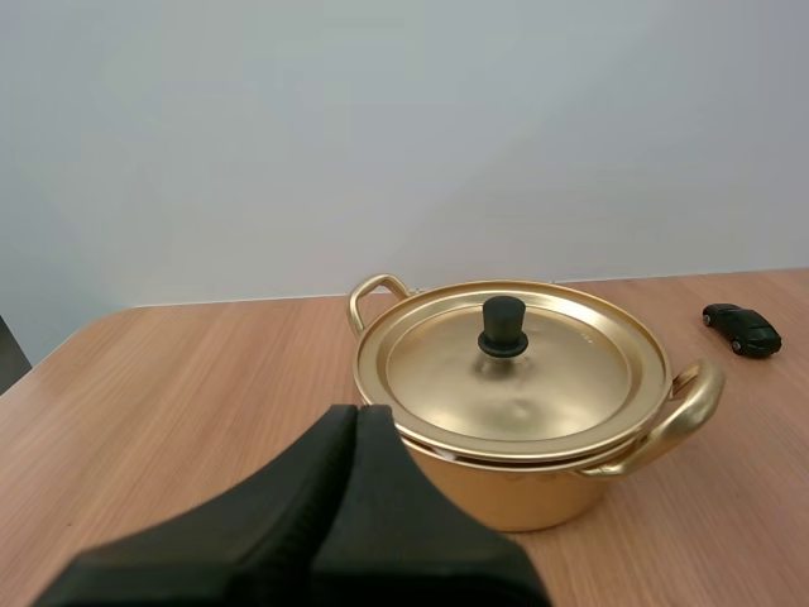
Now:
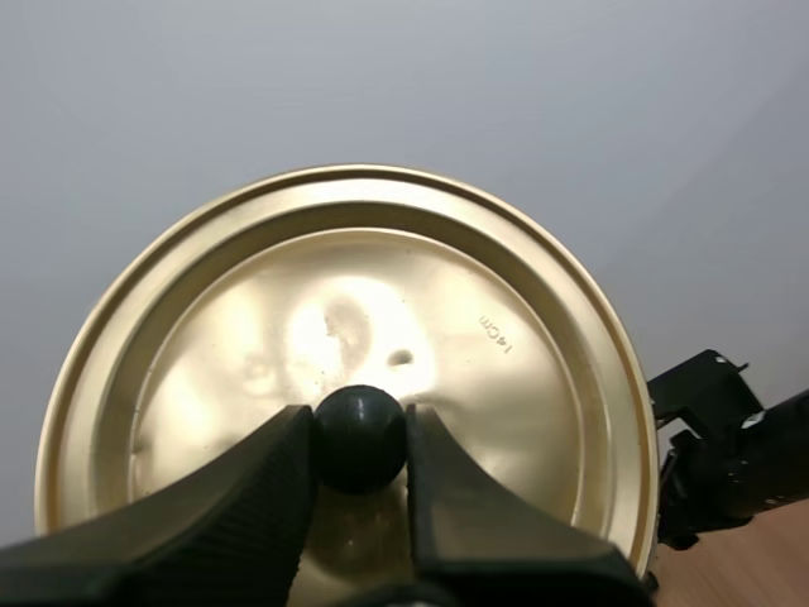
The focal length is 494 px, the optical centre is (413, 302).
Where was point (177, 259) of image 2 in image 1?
moved
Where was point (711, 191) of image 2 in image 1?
out of view
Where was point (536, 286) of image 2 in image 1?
moved
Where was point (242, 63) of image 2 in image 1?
out of view
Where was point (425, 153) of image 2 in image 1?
out of view
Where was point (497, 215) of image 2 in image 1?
moved
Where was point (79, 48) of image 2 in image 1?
out of view
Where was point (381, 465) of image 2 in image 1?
moved
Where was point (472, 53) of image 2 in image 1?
out of view
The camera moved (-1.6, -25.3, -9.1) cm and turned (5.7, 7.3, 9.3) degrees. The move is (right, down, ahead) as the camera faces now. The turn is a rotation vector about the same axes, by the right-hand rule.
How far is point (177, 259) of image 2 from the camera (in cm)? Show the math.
Same point in image 1: it moved, so can't triangulate
Depth by eye ≈ 14.7 cm
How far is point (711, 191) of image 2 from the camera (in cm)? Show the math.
Same point in image 1: out of view, so can't triangulate
Depth by eye ≈ 48.4 cm
